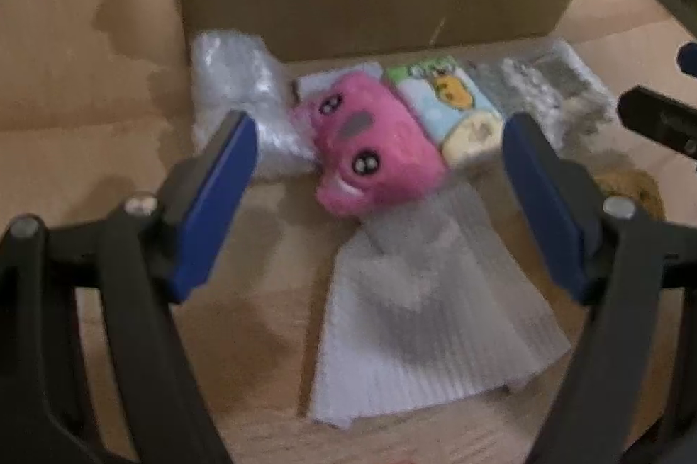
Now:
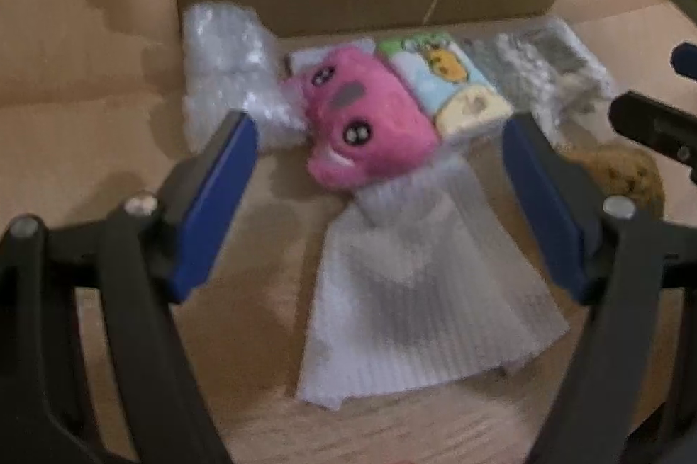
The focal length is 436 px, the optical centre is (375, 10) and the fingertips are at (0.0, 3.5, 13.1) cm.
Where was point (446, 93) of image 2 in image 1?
[452, 121]
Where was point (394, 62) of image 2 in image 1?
[401, 89]
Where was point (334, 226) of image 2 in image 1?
[343, 253]
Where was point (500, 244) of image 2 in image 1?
[505, 267]
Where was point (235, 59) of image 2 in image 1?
[243, 88]
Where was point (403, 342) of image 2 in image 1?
[411, 363]
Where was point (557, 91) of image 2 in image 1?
[561, 115]
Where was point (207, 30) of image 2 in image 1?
[215, 58]
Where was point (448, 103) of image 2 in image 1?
[454, 130]
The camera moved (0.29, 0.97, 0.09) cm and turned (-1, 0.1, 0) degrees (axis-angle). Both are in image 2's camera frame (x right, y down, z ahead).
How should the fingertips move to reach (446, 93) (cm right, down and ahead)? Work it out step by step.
Same point in image 1: (452, 121)
Lens distortion: too large to triangulate
Estimated depth ~ 20.0 cm
Right of the camera = (x - centre x) * depth / focal length = (446 - 375) * 20.0 / 436 = 3.3 cm
Down from the camera = (y - centre y) * depth / focal length = (93 - 10) * 20.0 / 436 = 3.8 cm
From the fingertips = (right, down, depth) - fingertips = (3.3, 3.8, 20.0) - (0.0, 3.5, 13.1) = (3.3, 0.3, 6.9) cm
Between the fingers? no
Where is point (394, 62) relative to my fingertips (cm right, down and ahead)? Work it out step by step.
Same point in image 1: (401, 89)
Lens distortion: small
Without the rotation = (401, 89) rotated by (1, -0.1, 0) degrees = (400, 81)
Parallax in y = 81 - 62 = 19 px
Pixels from centre = 81 - 10 = 71 px
Depth = (focal length * move down - pixels from centre * move ahead) / parallax = (436 * 0.97 - 71 * 0.09) / 19 = (422.92 - 6.39) / 19 = 416.53 / 19 = 21.9 cm
Right of the camera = (x - centre x) * depth / focal length = (394 - 375) * 21.9 / 436 = 1.0 cm
Down from the camera = (y - centre y) * depth / focal length = (62 - 10) * 21.9 / 436 = 2.6 cm
From the fingertips = (right, down, depth) - fingertips = (1.0, 2.6, 21.9) - (0.0, 3.5, 13.1) = (1.0, -0.9, 8.8) cm
Between the fingers? no
